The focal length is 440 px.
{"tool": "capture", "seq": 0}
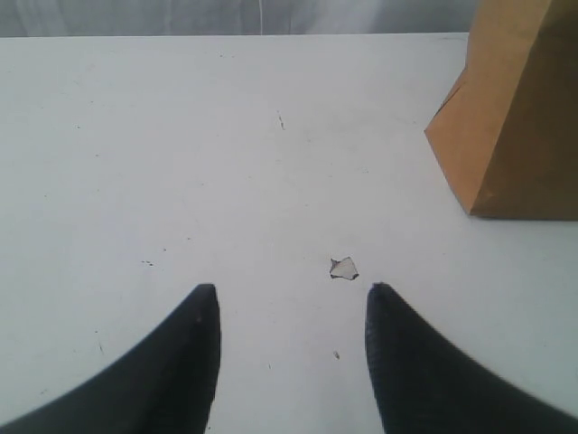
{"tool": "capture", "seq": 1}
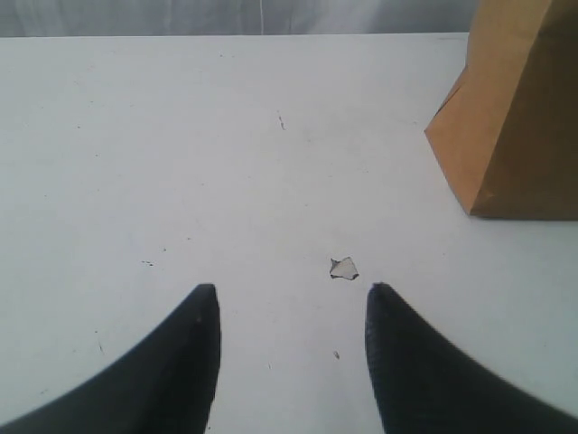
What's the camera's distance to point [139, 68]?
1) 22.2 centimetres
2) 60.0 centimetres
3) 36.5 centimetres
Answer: 2
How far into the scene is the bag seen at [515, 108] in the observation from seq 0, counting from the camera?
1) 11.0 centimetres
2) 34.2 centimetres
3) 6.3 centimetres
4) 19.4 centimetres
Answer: 2
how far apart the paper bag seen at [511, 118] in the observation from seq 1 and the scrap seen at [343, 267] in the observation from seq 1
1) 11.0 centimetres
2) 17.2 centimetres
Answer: 2
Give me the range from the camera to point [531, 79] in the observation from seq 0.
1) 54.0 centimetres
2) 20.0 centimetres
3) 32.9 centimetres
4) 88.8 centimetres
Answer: 3
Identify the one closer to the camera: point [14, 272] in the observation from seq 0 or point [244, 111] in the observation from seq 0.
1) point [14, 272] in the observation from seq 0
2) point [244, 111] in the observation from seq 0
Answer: 1
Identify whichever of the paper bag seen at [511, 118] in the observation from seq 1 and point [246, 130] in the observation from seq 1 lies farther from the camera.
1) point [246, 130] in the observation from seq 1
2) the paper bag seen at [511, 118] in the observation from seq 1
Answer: 1
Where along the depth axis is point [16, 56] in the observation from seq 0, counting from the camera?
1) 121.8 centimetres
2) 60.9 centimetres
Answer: 2
